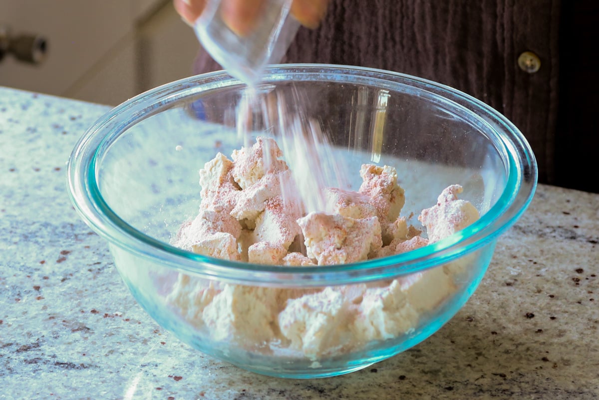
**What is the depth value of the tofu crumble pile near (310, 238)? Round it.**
about 60 centimeters

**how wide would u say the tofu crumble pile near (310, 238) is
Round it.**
about 16 centimeters

